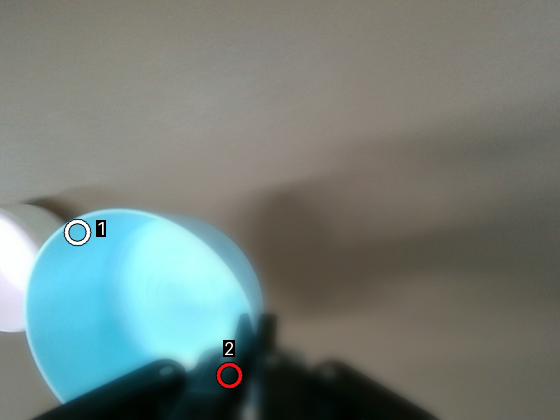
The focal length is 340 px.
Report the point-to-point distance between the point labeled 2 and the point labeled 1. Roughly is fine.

10 centimetres

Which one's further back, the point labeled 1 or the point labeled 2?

The point labeled 1

